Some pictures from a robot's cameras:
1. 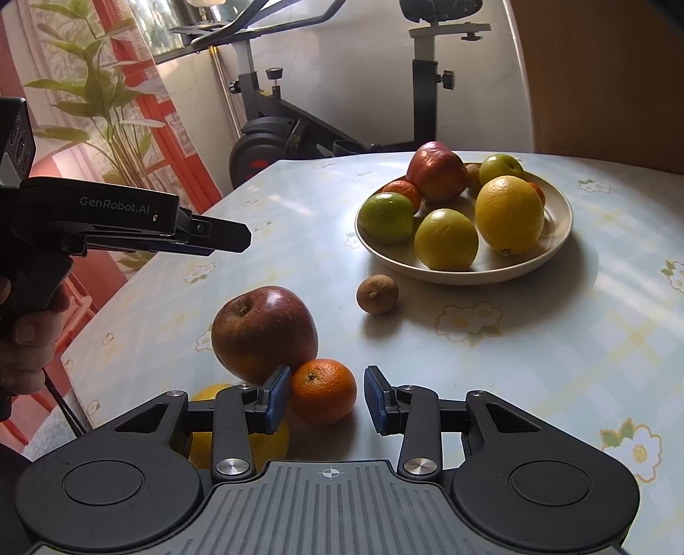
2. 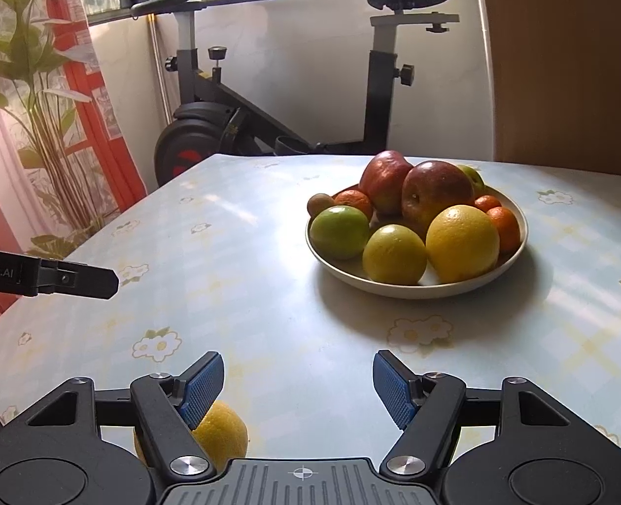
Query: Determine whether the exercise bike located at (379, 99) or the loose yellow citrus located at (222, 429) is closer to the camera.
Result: The loose yellow citrus
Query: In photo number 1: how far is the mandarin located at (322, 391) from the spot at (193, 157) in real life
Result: Approximately 91.2cm
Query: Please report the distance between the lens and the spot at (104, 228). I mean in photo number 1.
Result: Approximately 11.8cm
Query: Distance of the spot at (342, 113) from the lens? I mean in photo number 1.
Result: Approximately 108.5cm
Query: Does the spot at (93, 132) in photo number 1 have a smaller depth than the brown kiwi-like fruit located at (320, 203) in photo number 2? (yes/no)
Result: No
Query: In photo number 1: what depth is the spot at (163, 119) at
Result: Approximately 70.5cm
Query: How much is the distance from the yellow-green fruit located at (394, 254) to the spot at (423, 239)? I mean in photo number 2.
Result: Approximately 5.7cm
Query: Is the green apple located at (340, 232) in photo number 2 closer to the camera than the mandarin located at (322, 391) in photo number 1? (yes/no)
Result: No
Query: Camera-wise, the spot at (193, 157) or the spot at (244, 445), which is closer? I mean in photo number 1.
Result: The spot at (244, 445)
